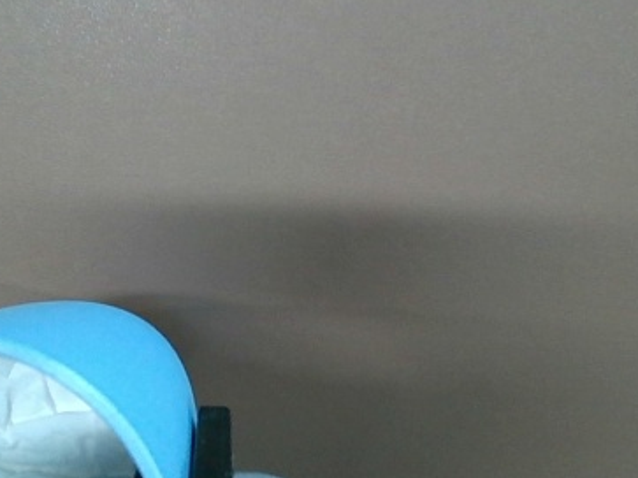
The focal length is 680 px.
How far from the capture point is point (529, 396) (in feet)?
0.804

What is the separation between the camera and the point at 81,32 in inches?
7.84

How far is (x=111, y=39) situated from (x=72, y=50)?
0.012m

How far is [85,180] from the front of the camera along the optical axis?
0.684 ft

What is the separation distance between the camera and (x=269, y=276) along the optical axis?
0.734 feet

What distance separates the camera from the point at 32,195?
207 millimetres

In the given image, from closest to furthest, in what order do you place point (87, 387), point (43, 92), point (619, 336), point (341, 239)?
point (87, 387)
point (43, 92)
point (341, 239)
point (619, 336)

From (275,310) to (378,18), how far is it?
0.099 meters

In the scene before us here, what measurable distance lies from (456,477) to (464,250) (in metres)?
0.080

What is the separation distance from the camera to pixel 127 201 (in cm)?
21.2

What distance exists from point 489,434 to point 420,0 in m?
0.147

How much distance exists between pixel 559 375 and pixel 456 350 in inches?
1.46

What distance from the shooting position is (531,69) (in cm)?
22.2

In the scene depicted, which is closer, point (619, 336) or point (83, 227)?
point (83, 227)

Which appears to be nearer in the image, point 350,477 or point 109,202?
point 109,202

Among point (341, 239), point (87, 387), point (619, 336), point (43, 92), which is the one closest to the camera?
point (87, 387)

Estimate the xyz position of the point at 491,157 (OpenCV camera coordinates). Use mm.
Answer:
(55, -27, 226)

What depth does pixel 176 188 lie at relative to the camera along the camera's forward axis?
213 millimetres

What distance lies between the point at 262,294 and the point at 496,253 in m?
0.078

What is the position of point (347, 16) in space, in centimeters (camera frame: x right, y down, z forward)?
(0.9, -6.9, 21.0)

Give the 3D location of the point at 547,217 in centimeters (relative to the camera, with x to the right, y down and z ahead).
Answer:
(7.4, -0.8, 23.3)

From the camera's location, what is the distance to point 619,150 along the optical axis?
23.1 cm
